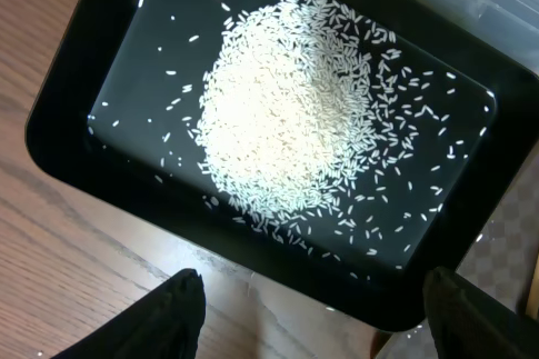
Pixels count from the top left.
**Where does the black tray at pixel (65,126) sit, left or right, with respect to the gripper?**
left

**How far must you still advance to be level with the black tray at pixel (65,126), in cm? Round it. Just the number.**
14

